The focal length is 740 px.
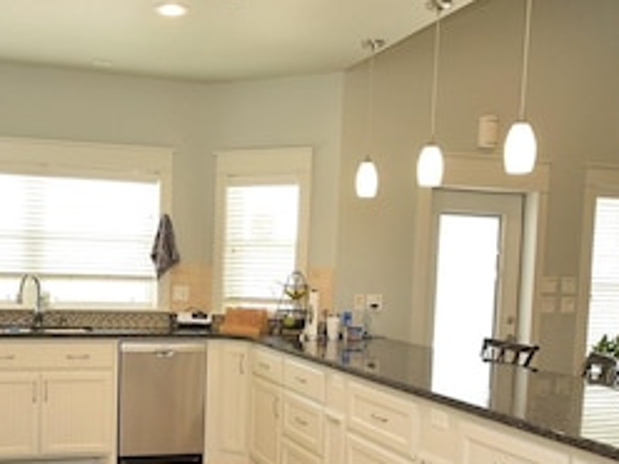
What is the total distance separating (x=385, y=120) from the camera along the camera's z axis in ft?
16.8

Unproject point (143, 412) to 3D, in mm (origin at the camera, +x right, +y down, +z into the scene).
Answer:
(-1084, 1178, 4626)

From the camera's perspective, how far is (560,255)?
18.6 ft

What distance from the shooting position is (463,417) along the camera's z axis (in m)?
2.76

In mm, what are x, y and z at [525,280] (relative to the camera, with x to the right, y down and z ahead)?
(1527, 379, 5630)

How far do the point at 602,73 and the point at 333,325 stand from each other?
285cm

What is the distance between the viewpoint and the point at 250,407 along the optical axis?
15.6 ft

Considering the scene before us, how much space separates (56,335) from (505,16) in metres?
3.75

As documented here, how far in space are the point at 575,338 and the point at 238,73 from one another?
10.2 feet

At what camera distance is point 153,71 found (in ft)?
17.0

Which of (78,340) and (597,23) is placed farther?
(597,23)

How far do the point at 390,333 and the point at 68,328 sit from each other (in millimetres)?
2211

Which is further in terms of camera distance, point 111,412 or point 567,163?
point 567,163

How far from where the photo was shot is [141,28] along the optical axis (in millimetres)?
4240

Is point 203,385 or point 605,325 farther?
point 605,325

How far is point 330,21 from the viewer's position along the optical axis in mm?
4130

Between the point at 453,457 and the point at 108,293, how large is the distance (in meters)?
3.15

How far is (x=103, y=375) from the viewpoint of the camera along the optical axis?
4.55 m

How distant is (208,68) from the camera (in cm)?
511

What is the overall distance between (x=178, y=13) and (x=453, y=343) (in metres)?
2.93

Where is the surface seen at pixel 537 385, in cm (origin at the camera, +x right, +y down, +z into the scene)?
(91, 64, 313)
